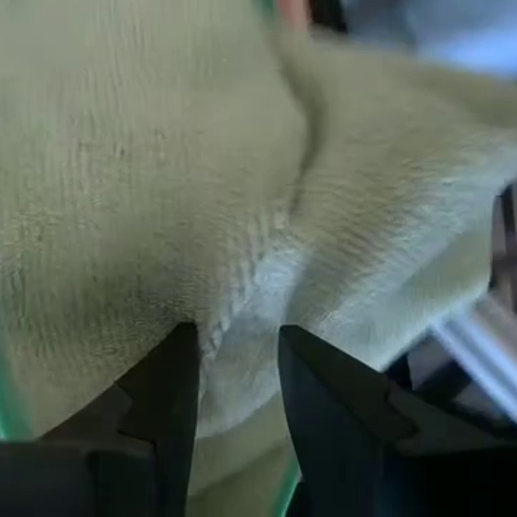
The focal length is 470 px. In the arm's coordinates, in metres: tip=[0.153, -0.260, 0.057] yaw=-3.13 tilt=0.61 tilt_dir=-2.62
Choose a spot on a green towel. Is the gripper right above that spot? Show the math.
Green towel: pixel (230, 308)
Going straight down, the gripper lands at: (240, 343)
Gap right in the image ≈ -0.007 m
Gap up in the image ≈ 0.010 m
Image right, in the arm's axes = (cos(yaw), sin(yaw)) = (cos(-3.13), sin(-3.13)) = (-1.000, -0.012)
Image up, in the arm's axes = (-sin(yaw), cos(yaw)) = (0.012, -1.000)
Move = gap right · image right + gap up · image up = -0.007 · (-1.000, -0.012) + 0.010 · (0.012, -1.000) = (0.007, -0.010) m
New position = tip + move = (0.153, -0.260) + (0.007, -0.010) = (0.160, -0.270) m
Length of the move = √(0.007² + (-0.010)²) = 0.012 m
Lined up (within 0.02 m)? 0.012 < 0.02, so yes
